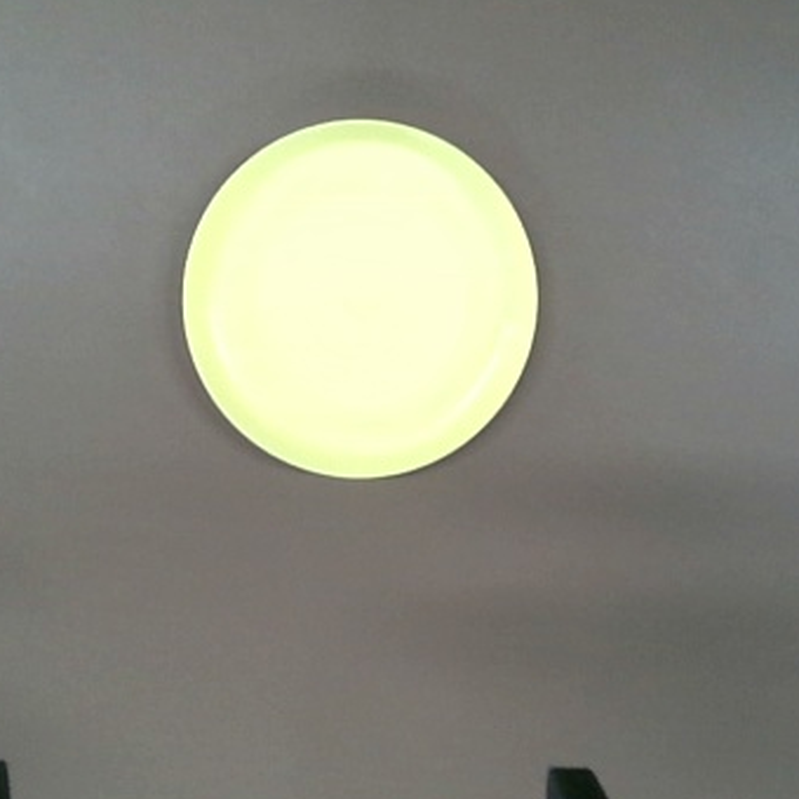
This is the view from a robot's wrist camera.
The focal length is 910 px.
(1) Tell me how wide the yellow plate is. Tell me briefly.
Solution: The yellow plate: about 18.6 centimeters.
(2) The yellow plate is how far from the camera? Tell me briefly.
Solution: Estimated at 48.6 centimeters.
